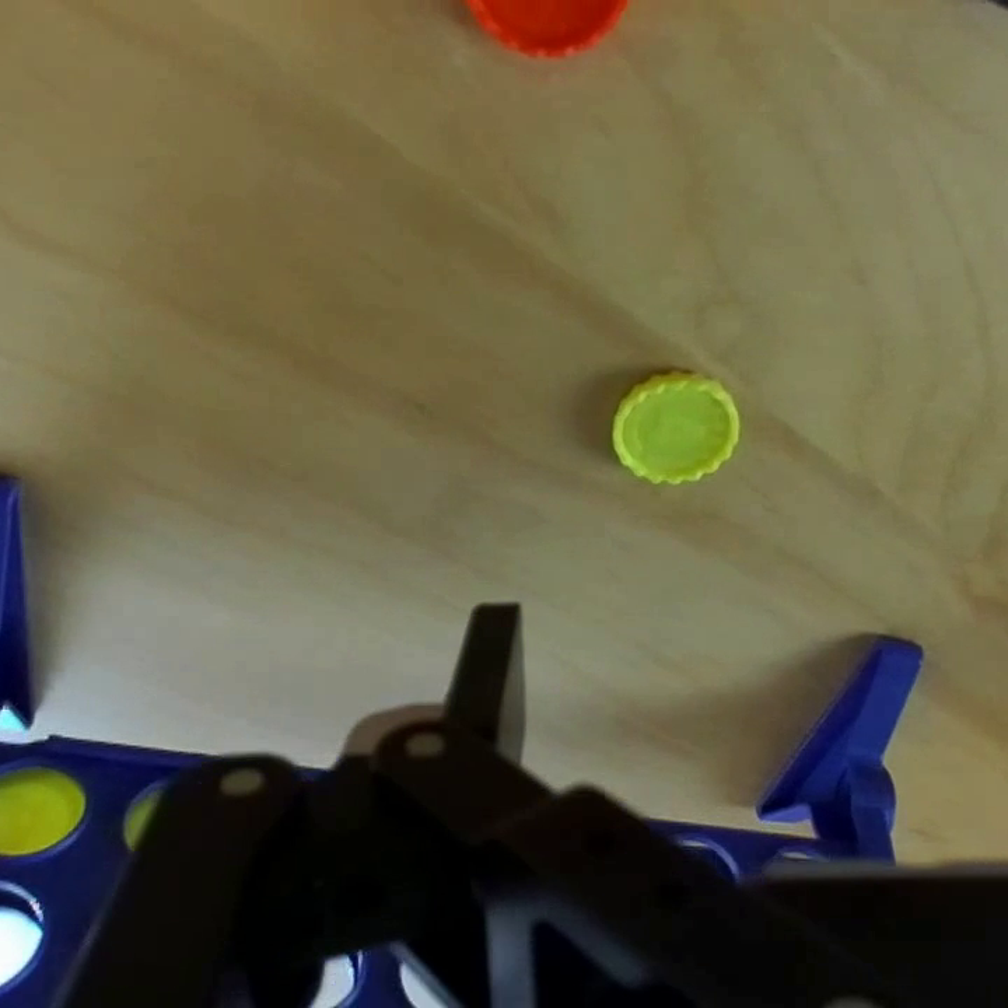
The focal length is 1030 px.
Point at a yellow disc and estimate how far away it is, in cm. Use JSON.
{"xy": [676, 427], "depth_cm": 25.9}
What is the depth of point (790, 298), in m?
0.242
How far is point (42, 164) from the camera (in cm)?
21.0
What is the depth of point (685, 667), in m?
0.331
